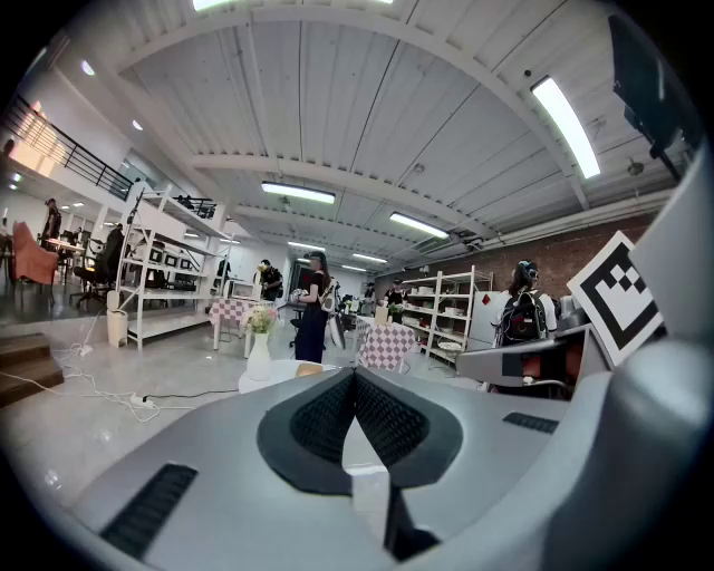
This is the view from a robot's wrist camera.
* **less depth (the spot at 392,335 vs the container at 309,368):** the container at 309,368
* **the container at 309,368–the vase at 260,355 distance:** 0.24m
* **more distant of the spot at 406,190 / the vase at 260,355:** the spot at 406,190
* **camera-to-spot at 357,151 distance:** 1.85m
* **closer to camera (the spot at 466,212 vs the spot at 421,286):** the spot at 466,212
* **the spot at 485,289 depth value:** 3.02m
